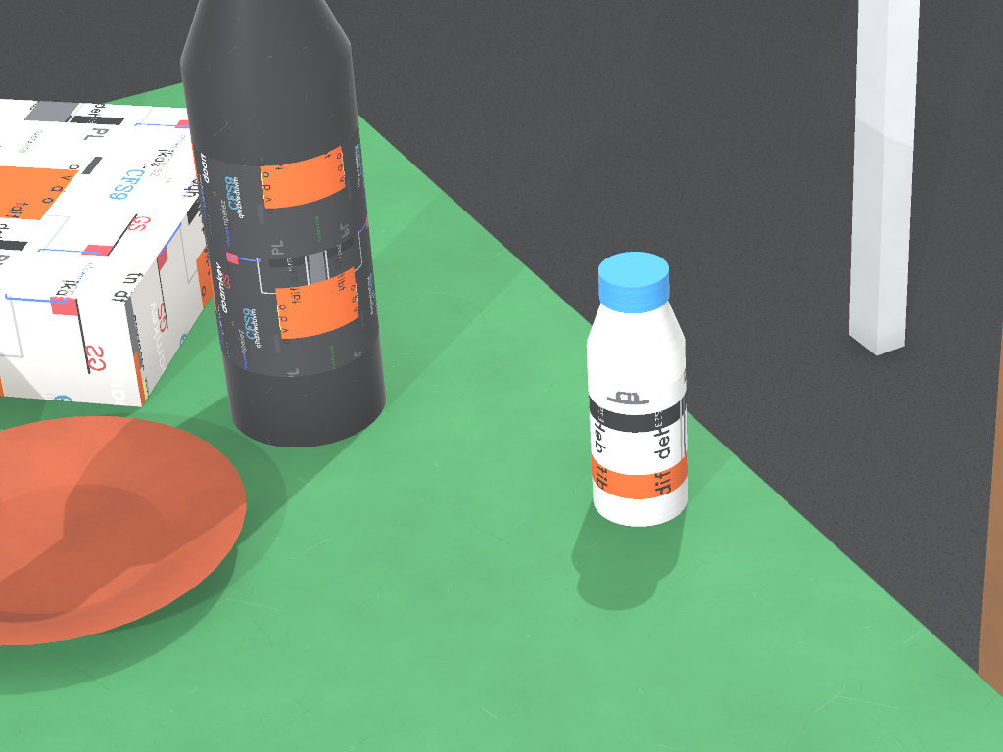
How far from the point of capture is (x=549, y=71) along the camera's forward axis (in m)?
3.509

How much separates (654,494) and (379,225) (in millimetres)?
319

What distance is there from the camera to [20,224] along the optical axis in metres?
1.173

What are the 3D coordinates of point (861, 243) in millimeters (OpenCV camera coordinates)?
(425, -157, 2737)

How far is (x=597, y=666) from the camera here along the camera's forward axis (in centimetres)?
95.1

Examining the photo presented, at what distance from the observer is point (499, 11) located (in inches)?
146.01

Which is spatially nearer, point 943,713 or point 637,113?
point 943,713

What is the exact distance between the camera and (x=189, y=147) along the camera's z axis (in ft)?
4.054

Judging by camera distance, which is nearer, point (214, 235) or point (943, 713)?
point (943, 713)

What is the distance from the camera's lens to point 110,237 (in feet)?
3.795

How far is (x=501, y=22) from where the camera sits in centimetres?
367.3

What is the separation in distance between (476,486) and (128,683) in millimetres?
193

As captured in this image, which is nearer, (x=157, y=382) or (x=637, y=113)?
(x=157, y=382)

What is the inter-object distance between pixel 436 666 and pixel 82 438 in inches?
9.20

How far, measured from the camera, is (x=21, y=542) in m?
1.038

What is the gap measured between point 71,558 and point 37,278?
0.166m

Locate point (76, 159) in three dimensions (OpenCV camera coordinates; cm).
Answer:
(-22.6, -11.5, 123.2)
